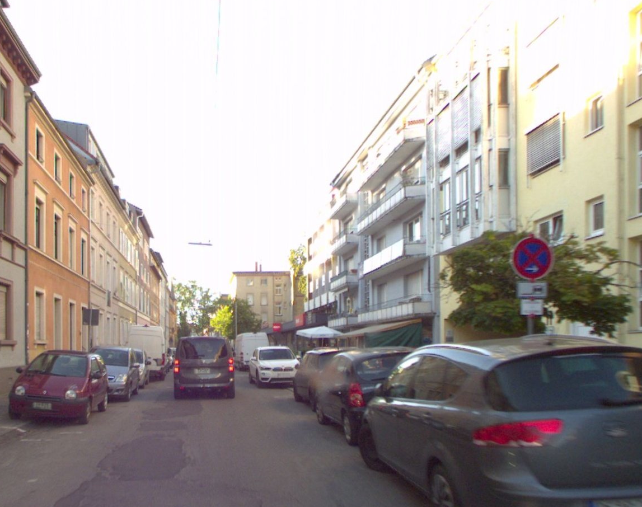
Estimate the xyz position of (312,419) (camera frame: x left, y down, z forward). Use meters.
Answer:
(0.19, 3.53, 11.64)

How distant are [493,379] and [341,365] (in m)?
5.70

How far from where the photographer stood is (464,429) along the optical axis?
4.21 m

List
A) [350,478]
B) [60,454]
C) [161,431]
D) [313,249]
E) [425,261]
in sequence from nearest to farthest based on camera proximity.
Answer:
[350,478], [60,454], [161,431], [425,261], [313,249]

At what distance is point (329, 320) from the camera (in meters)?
43.1

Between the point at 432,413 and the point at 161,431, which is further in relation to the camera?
the point at 161,431

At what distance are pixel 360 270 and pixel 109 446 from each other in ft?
92.7

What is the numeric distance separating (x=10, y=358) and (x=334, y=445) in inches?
464

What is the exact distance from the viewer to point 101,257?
31.2m

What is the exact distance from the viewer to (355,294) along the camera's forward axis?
3978cm

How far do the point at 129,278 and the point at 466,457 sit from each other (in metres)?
42.1

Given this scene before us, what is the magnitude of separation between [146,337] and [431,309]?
13.2 metres

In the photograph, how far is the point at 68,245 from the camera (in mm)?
23179

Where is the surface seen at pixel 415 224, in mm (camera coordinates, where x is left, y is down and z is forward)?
(-4529, -1293, 30525)

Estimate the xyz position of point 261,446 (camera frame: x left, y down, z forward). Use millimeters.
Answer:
(906, 2957, 8172)

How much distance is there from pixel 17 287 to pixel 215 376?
7.35 meters

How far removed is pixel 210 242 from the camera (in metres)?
29.5

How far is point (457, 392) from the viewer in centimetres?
451

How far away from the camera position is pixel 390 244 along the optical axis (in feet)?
109

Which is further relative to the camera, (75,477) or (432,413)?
(75,477)

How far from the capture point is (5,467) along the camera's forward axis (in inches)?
241

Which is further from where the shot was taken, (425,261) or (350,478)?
(425,261)

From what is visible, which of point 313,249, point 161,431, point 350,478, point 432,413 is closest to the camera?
point 432,413
